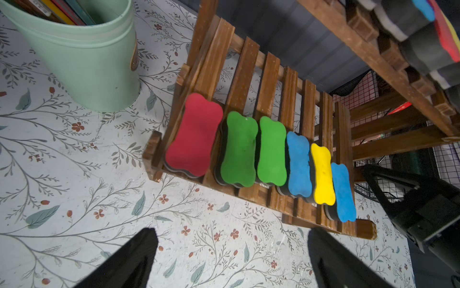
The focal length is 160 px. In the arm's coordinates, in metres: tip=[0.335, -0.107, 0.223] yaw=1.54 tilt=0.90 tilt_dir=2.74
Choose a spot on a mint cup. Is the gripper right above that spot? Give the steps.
Mint cup: pixel (82, 62)
Spot straight below the gripper: (178, 216)
Gap right in the picture: about -0.133 m
Gap up in the picture: about 0.151 m
Picture right, in the arm's axes = (cos(yaw), sin(yaw)) = (cos(1.54), sin(1.54)) = (0.031, 1.000)
Picture up, in the arm's axes = (-sin(yaw), cos(yaw)) = (-1.000, 0.031)
Move = gap right * picture right + gap up * picture up = -0.133 * (0.031, 1.000) + 0.151 * (-1.000, 0.031) = (-0.155, -0.128) m
Goal = tip + move = (0.335, -0.107) + (-0.155, -0.128) = (0.180, -0.235) m
Length of the move = sqrt((-0.155)^2 + (-0.128)^2) = 0.201 m
Lined up (within 0.02 m)? 0.201 >= 0.02, so no
